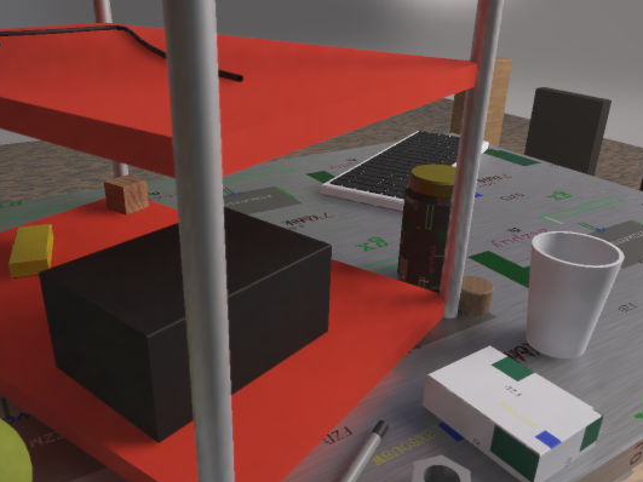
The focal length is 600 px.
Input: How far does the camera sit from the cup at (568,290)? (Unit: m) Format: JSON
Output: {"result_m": 0.449}
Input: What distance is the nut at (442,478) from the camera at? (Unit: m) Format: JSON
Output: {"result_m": 0.352}
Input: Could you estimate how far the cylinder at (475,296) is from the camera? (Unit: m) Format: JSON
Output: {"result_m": 0.527}
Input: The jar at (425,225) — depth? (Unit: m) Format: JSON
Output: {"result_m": 0.543}
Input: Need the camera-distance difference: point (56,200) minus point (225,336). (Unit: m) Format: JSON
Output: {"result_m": 0.505}
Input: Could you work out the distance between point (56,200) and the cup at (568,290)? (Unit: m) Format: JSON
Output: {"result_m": 0.612}
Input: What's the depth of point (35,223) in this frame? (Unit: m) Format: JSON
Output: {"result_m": 0.651}
